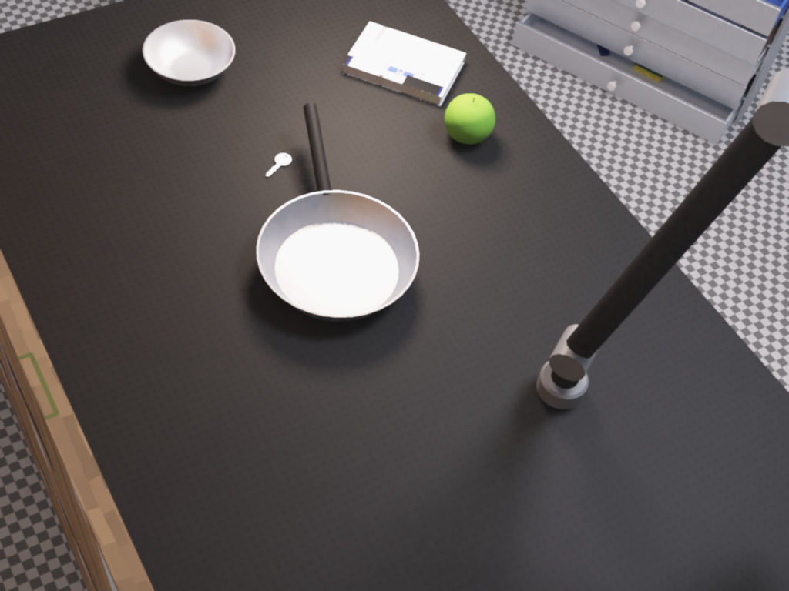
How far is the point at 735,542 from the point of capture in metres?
1.40

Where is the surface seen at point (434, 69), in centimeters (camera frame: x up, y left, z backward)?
(39.6, -6.9, -186.6)

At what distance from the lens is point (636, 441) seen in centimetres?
147.8

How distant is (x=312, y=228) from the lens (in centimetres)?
165.0

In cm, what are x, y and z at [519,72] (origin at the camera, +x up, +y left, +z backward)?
(69.0, -38.7, -329.8)

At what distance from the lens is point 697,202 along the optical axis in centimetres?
112.8

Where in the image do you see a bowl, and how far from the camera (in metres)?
(189, 51), 1.861 metres

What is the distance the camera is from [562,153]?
180.1 centimetres

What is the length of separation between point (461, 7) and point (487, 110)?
183.2 cm

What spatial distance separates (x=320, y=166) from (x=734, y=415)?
2.364ft

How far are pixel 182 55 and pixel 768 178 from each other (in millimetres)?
1933

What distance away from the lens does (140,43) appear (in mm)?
1871

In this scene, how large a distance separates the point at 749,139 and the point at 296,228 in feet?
2.56

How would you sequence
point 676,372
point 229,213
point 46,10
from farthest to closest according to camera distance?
1. point 46,10
2. point 229,213
3. point 676,372

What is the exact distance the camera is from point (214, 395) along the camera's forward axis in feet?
4.80

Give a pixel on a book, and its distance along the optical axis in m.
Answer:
[404,63], 1.869 m

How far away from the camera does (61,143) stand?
1713 millimetres

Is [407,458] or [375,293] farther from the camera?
[375,293]

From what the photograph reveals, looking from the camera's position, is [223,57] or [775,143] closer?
[775,143]
